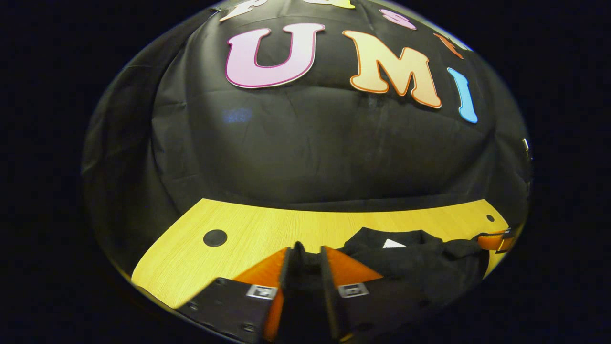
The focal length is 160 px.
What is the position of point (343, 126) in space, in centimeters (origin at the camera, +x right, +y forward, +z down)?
(9.2, 34.1, -13.0)

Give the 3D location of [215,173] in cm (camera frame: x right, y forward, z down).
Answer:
(-28.5, 42.4, -0.3)

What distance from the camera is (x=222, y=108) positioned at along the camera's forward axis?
0.34 meters

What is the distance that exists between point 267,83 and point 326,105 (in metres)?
0.16

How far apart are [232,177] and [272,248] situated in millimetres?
291

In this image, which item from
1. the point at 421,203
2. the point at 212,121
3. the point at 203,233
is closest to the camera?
the point at 203,233

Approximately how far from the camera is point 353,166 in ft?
1.24

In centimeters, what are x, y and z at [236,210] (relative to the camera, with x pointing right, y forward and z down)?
(-15.9, 31.2, 9.5)

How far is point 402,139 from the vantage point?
0.34m

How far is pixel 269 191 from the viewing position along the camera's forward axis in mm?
421

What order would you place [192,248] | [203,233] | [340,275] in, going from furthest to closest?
1. [203,233]
2. [192,248]
3. [340,275]

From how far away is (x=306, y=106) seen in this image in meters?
0.33

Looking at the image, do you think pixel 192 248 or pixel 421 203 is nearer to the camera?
pixel 192 248

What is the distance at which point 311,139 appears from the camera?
0.36 m

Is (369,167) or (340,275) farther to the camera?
(369,167)

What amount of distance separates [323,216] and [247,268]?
7.69 inches

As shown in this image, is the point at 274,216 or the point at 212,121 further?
the point at 212,121

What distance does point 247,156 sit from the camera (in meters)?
0.39

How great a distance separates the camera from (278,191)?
41.8 centimetres

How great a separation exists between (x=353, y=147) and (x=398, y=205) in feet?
0.88

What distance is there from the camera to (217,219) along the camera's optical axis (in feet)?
0.89

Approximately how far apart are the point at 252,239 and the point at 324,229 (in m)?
0.14

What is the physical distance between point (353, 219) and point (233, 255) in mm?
248
